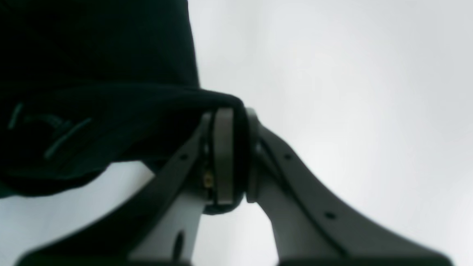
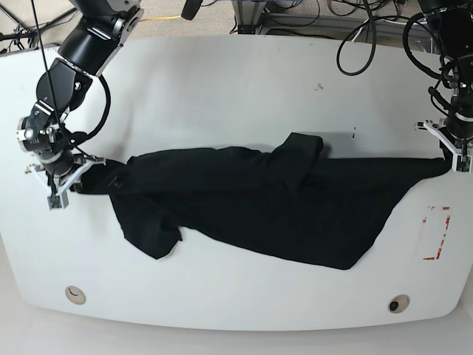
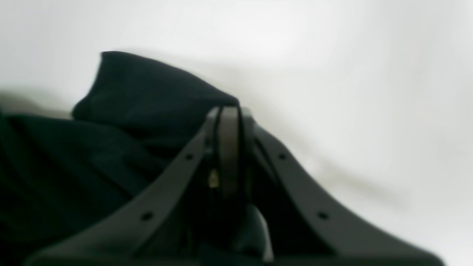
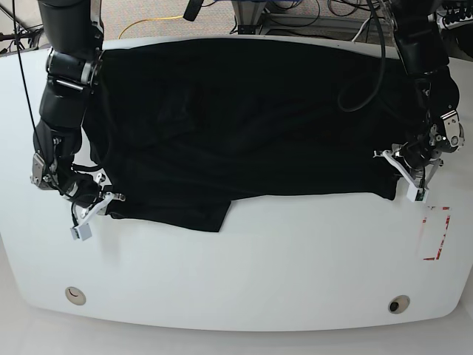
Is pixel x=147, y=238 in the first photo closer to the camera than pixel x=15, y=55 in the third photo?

yes

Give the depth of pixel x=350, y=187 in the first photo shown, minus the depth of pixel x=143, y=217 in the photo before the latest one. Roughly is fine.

19 cm

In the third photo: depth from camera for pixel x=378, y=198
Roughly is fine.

14 cm

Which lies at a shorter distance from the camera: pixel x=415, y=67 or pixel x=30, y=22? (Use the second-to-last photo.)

pixel x=415, y=67

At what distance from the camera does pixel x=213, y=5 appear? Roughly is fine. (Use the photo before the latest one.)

21 cm

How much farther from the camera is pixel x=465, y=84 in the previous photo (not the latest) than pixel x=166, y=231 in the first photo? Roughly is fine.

7 cm

